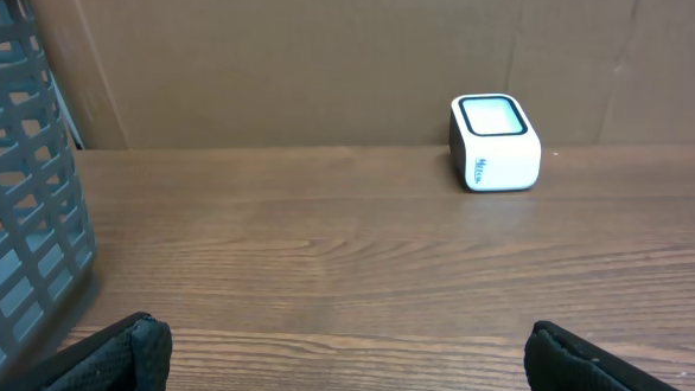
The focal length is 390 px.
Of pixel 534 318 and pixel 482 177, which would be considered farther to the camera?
pixel 482 177

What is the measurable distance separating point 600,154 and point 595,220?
191 mm

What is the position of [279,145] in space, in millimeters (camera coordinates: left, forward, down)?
(118, 665, -87)

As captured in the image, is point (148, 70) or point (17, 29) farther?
point (148, 70)

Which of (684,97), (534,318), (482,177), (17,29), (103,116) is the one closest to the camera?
(17,29)

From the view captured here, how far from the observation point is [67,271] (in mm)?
301

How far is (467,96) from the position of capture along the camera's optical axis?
522mm

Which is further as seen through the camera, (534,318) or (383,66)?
(383,66)

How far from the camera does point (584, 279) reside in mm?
339

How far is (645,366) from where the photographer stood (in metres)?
0.263

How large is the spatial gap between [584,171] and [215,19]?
56.3 cm

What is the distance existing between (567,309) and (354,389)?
185mm

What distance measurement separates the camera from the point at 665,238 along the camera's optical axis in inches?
15.02

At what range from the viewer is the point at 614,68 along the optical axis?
53.8 cm

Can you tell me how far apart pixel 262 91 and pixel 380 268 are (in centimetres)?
38.5

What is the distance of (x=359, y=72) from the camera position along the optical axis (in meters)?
0.584

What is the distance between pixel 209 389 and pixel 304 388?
0.217ft

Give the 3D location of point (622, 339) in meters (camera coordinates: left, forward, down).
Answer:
(-0.203, 0.282, 0.107)

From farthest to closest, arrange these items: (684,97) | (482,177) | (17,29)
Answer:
(684,97) → (482,177) → (17,29)

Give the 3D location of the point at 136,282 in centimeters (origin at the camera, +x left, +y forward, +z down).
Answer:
(20.0, 36.2, 8.3)

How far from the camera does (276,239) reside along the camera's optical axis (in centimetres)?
41.2

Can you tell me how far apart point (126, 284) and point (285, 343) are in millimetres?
176

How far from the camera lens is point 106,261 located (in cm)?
39.3
